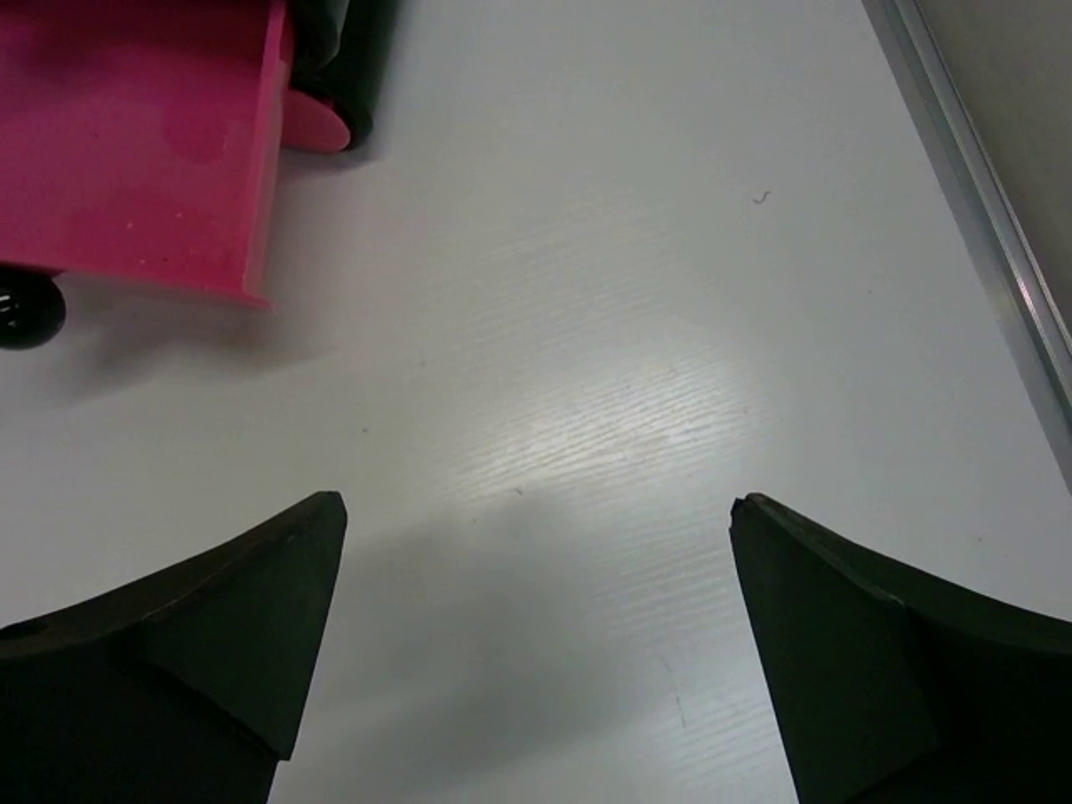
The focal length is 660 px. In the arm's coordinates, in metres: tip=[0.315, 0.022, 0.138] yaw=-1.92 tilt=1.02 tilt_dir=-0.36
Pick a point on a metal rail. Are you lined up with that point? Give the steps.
Metal rail: pixel (989, 201)
Going straight down, the gripper lands at: (534, 512)
Gap right in the image ~ 0.241 m
Gap up in the image ~ 0.160 m
Image right, in the arm's axes = (cos(yaw), sin(yaw)) = (cos(-1.92), sin(-1.92)) = (-0.342, -0.940)
Image up, in the arm's axes = (-sin(yaw), cos(yaw)) = (0.940, -0.342)
Move = gap right * image right + gap up * image up = 0.241 * (-0.342, -0.940) + 0.160 * (0.940, -0.342) = (0.068, -0.281) m
Goal = tip + move = (0.315, 0.022) + (0.068, -0.281) = (0.383, -0.259) m
Distance to move = sqrt(0.068**2 + (-0.281)**2) = 0.289 m
Lined up (within 0.02 m)? 0.289 >= 0.02, so no
